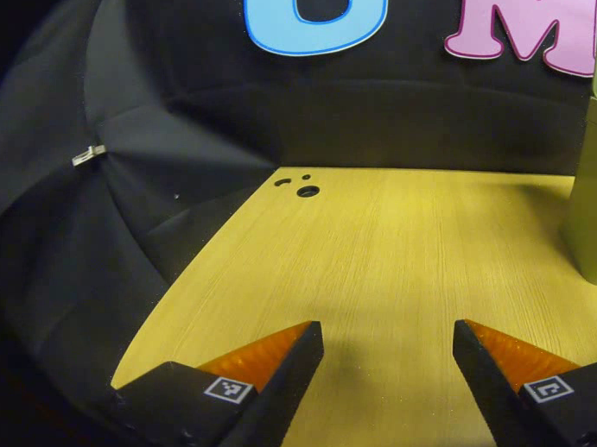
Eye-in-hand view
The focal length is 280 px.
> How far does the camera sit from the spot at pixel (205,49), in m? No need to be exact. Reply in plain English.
I'd say 0.49 m.
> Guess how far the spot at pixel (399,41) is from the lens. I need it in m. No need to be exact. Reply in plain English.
Looks like 0.38 m.
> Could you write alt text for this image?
A robot gripper with orange-lined fingers reaches over a mostly bare wood-grain table against a black backdrop.
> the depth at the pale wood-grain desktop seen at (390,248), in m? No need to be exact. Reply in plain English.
0.43 m or so.
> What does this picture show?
It shows a two-fingered gripper above a yellowish wood-grain tabletop, with black fabric behind it, blue and pink cutout letters at the top, and part of a yellowish-green object at the right edge.
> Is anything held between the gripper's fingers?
No, nothing is.
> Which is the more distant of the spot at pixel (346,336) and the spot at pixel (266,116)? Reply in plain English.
The spot at pixel (266,116).
